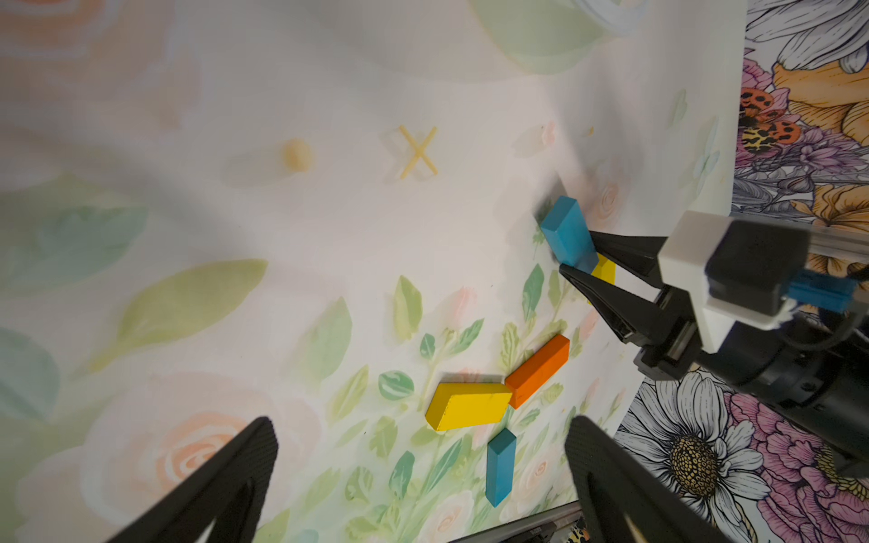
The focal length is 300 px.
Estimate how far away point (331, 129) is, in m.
0.129
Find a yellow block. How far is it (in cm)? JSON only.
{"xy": [466, 404], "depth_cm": 23.7}
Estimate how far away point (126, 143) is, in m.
0.096
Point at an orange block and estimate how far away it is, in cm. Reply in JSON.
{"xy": [532, 374], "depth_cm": 28.9}
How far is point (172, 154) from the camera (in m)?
0.103
